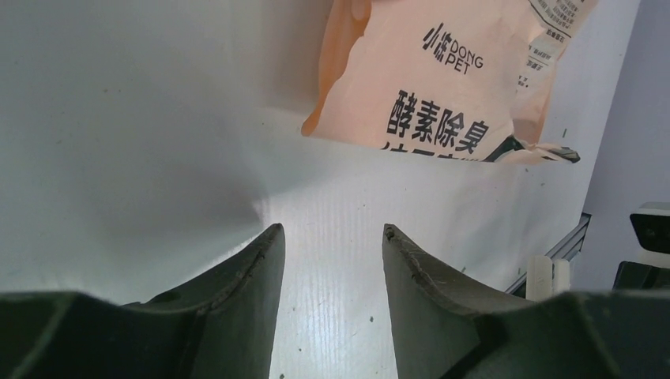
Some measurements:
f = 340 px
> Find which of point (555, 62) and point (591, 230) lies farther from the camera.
Point (591, 230).
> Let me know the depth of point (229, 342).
About 7.1 cm.
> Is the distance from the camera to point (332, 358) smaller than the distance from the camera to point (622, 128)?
Yes.
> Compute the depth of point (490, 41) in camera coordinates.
About 19.7 cm.
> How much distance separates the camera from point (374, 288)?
About 22.9 cm.
